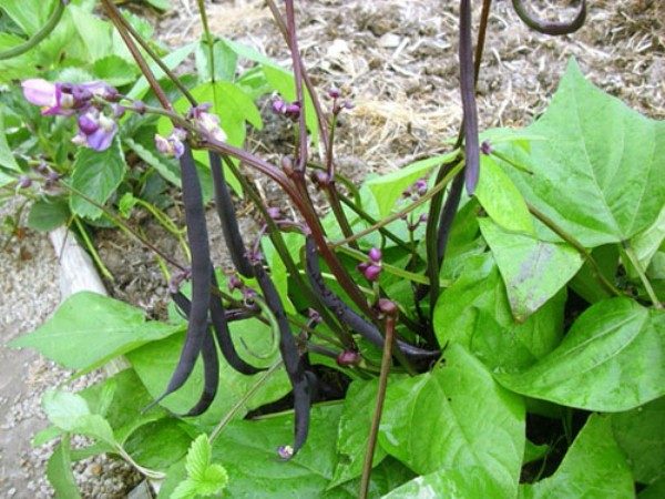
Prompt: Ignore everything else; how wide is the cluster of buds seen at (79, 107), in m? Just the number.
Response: 0.033

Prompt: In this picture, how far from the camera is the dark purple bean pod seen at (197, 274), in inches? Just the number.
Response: 28.9

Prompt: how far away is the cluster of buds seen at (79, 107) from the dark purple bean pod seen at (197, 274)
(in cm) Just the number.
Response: 13.7

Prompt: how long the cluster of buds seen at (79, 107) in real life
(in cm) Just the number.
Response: 5.4

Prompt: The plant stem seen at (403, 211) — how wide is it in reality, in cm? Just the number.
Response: 0.3

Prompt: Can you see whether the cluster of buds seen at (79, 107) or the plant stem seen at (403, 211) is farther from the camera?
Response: plant stem

